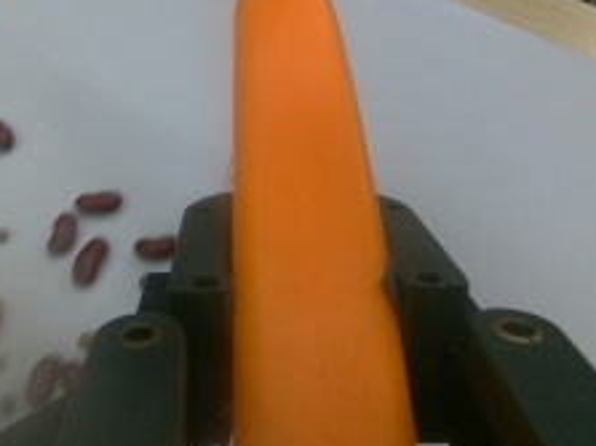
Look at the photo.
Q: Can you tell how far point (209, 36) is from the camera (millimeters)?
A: 271 mm.
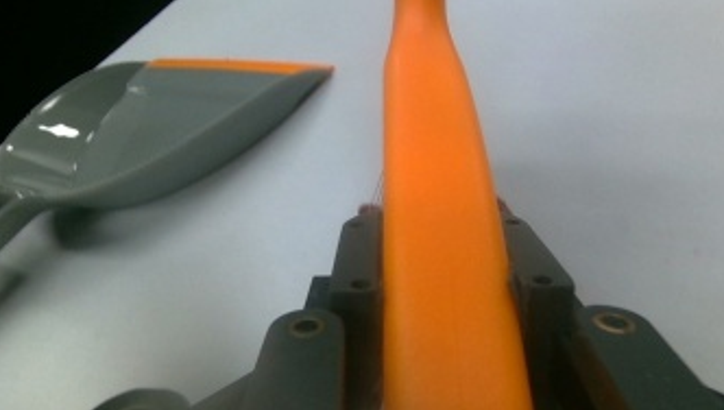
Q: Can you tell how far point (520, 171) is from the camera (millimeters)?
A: 178 mm.
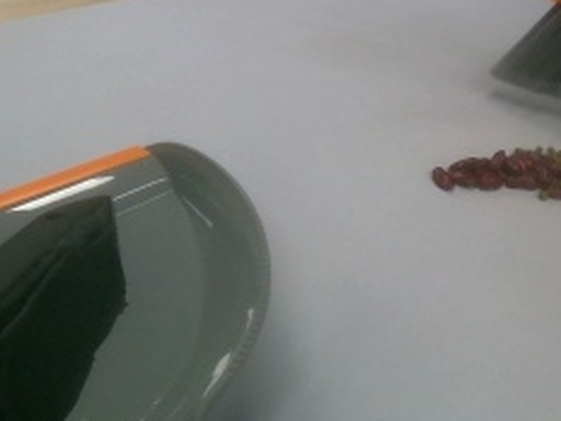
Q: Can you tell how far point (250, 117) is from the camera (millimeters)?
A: 300 mm.
